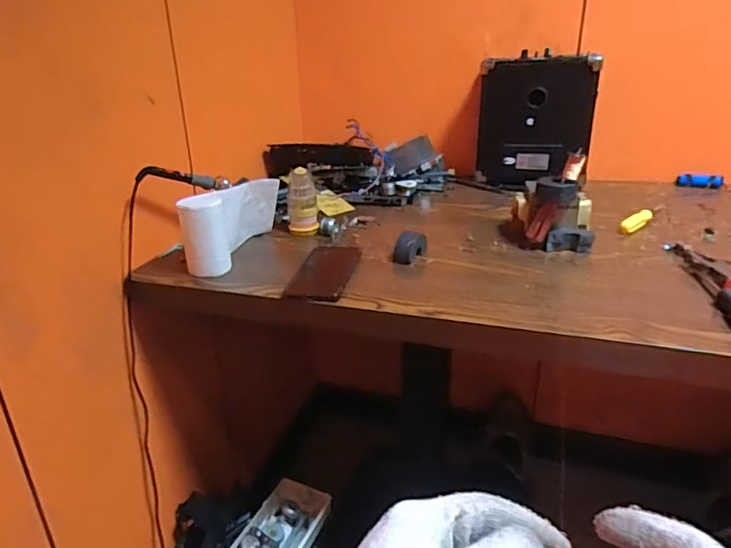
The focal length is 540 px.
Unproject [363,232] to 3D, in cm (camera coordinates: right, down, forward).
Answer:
(-0.5, -6.5, 85.2)

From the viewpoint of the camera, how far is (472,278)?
0.720 meters

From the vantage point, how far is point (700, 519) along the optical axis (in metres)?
1.071

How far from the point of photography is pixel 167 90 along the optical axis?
0.754m

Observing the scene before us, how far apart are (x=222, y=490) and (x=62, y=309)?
583 millimetres

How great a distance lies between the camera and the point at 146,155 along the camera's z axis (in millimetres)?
727

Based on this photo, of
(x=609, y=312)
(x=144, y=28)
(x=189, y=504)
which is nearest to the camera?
(x=609, y=312)

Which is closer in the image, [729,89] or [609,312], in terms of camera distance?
[609,312]

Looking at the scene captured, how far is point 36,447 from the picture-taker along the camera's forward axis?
66.7 centimetres

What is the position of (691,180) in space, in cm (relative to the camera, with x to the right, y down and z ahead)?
(59.8, -17.2, 103.7)

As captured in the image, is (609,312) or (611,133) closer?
(609,312)

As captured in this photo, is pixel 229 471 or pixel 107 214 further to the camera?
pixel 229 471

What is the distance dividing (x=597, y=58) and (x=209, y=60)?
2.157 ft

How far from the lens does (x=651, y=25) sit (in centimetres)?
102.8

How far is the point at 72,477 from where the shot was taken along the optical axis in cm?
72.4

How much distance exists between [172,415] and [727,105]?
1.176 m

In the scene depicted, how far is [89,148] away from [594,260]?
67.4 centimetres

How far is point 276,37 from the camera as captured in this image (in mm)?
1054

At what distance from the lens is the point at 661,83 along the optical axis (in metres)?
1.073

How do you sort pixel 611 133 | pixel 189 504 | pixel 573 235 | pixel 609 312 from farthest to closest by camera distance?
pixel 611 133 > pixel 189 504 > pixel 573 235 > pixel 609 312

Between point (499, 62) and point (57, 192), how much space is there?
764 millimetres

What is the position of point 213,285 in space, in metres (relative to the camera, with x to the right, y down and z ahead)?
(-0.203, 0.016, 0.700)

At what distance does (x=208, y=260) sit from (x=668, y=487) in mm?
1008
